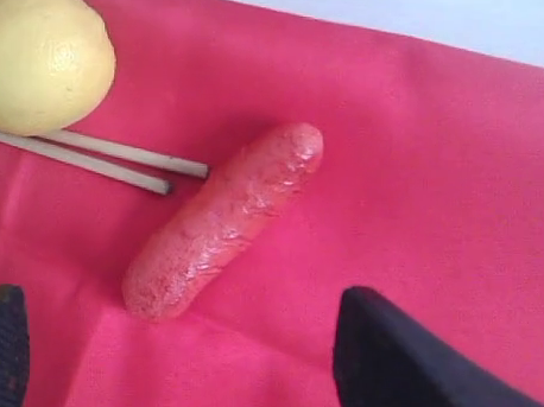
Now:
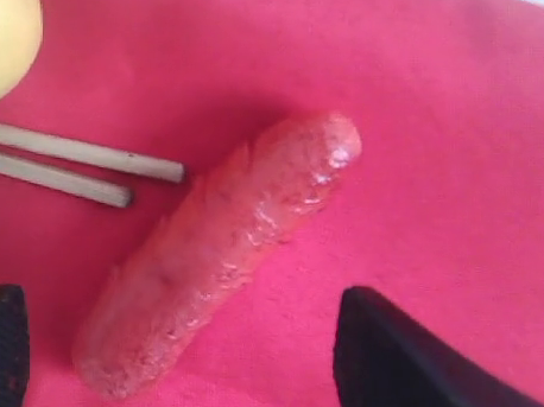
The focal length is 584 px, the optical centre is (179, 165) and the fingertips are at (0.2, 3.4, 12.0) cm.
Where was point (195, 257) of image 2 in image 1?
[205, 221]
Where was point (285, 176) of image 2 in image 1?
[266, 164]
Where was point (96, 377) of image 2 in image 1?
[135, 301]
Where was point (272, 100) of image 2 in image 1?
[267, 117]
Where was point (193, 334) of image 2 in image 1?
[205, 277]
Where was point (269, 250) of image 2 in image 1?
[258, 219]
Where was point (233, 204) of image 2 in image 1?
[231, 184]
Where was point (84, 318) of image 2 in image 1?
[131, 263]
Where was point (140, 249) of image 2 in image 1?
[171, 220]
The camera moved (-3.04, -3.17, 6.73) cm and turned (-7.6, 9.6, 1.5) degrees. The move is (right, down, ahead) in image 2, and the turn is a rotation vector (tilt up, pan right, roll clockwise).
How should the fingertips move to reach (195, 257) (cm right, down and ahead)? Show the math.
Match in image 1: (205, 221)
Lens distortion: small
With the camera's turn undone = (205, 221) rotated by (7.6, -9.6, -1.5) degrees = (107, 144)
Parallax in y = 144 - 257 = -113 px
Pixels from centre = 144 - 165 = -21 px
Depth = (focal length * move down - pixels from centre * move ahead) / parallax = (584 * (-3.17) - (-21) * 6.73) / (-113) = (-1851.28 - (-141.33)) / (-113) = -1709.95 / (-113) = 15.1 cm
Right of the camera = (x - centre x) * depth / focal length = (195 - 179) * 15.1 / 584 = 0.4 cm
Down from the camera = (y - centre y) * depth / focal length = (257 - 165) * 15.1 / 584 = 2.4 cm
Offset = (right, down, depth) - fingertips = (0.4, 2.4, 15.1) - (0.2, 3.4, 12.0) = (0.2, -1.0, 3.1) cm
Between the fingers? no
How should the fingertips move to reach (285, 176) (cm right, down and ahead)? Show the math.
Match in image 1: (266, 164)
Lens distortion: small
With the camera's turn undone = (266, 164) rotated by (7.6, -9.6, -1.5) degrees = (167, 85)
Parallax in x = 167 - 285 = -118 px
Pixels from centre = 167 - 179 = -12 px
Depth = (focal length * move right - pixels from centre * move ahead) / parallax = (584 * (-3.04) - (-12) * 6.73) / (-118) = (-1775.36 - (-80.76)) / (-118) = -1694.6 / (-118) = 14.4 cm
Right of the camera = (x - centre x) * depth / focal length = (285 - 179) * 14.4 / 584 = 2.6 cm
Down from the camera = (y - centre y) * depth / focal length = (176 - 165) * 14.4 / 584 = 0.3 cm
Offset = (right, down, depth) - fingertips = (2.6, 0.3, 14.4) - (0.2, 3.4, 12.0) = (2.4, -3.1, 2.4) cm
Between the fingers? no
